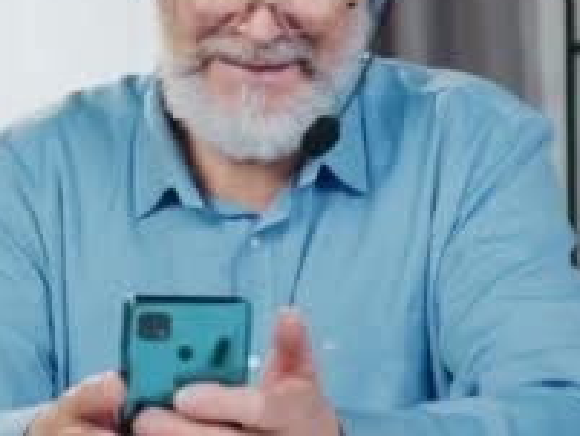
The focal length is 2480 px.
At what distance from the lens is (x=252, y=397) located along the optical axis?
1656mm

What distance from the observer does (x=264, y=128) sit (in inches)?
88.2

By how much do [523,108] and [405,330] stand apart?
24cm

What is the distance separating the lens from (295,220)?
7.43 feet

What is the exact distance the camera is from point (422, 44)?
4228mm

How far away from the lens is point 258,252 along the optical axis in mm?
2254

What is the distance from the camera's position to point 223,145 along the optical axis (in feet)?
7.41

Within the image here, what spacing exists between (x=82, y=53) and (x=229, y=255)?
248cm

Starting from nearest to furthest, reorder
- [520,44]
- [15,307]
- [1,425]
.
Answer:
[1,425], [15,307], [520,44]

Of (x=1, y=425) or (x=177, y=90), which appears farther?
(x=177, y=90)

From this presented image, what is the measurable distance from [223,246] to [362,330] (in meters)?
0.15

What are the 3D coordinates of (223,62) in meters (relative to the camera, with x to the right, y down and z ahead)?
(-0.06, -0.14, 2.25)

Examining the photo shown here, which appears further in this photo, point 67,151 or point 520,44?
point 520,44

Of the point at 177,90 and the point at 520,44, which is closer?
the point at 177,90

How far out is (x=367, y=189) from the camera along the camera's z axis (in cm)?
226

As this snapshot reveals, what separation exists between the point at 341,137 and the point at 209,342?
667 mm

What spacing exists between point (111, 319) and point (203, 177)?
169 mm

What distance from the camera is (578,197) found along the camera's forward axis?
172 inches

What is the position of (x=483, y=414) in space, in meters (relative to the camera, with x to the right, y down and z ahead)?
(0.15, 0.15, 1.92)

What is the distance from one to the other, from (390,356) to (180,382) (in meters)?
0.61

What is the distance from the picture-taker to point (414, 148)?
2263mm

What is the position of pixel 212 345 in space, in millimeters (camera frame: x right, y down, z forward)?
(-51, 83, 1632)

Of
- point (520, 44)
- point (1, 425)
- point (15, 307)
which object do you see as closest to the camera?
point (1, 425)
